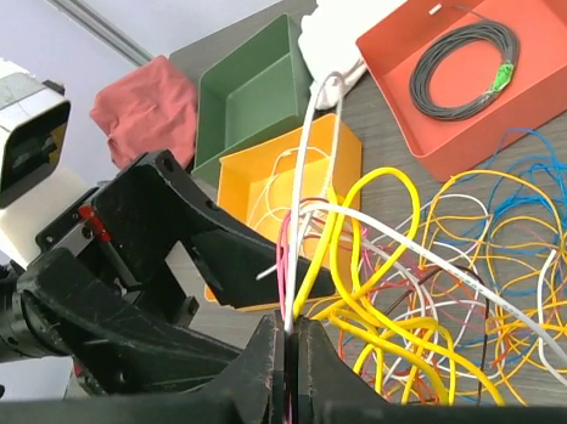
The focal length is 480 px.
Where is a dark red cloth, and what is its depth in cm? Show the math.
Position in the image: (145, 112)
Edge pixels: (90, 112), (196, 110)
Span in pixels = √((196 − 90)² + (112 − 110)²) = 106 px
Real span ≈ 16.8 cm
Depth = focal length × real span / span in pixels = 480 × 16.8 / 106 = 76.1 cm
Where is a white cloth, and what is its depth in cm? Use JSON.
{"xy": [349, 4], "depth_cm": 57.3}
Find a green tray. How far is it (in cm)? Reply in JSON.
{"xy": [256, 91], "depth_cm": 74.2}
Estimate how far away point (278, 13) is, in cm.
78.3
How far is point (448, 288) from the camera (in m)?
0.454
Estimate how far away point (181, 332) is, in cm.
20.0
